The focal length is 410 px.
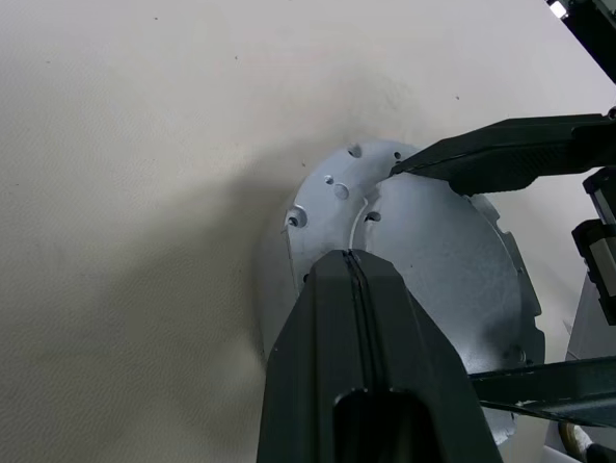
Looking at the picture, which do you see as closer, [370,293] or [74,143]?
[370,293]

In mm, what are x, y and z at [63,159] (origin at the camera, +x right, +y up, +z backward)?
(-67, 20, -111)

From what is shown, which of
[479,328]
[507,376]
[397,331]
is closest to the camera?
[397,331]

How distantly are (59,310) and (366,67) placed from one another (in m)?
0.170

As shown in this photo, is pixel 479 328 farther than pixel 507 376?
Yes

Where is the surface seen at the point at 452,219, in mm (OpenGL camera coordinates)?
(46, 4, -129)

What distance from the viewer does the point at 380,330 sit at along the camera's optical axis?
0.064 metres

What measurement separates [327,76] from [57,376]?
153mm

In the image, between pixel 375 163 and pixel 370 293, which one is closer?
pixel 370 293

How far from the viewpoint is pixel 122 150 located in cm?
12.0

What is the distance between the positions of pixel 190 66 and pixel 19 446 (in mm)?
122

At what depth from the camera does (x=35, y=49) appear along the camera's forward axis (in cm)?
11.7

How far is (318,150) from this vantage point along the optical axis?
6.41 inches

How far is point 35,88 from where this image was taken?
11.4 centimetres

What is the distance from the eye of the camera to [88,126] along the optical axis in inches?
4.63

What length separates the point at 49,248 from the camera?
101 millimetres

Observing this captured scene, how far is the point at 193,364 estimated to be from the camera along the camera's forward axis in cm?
10.9

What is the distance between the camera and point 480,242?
5.12 inches

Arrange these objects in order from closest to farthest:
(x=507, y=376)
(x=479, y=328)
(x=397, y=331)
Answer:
1. (x=397, y=331)
2. (x=507, y=376)
3. (x=479, y=328)

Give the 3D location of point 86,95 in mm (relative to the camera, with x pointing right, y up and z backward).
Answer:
(-66, 41, -120)

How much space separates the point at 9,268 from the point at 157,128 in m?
0.058

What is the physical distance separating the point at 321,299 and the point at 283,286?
0.113 ft

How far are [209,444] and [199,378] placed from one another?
0.054ft
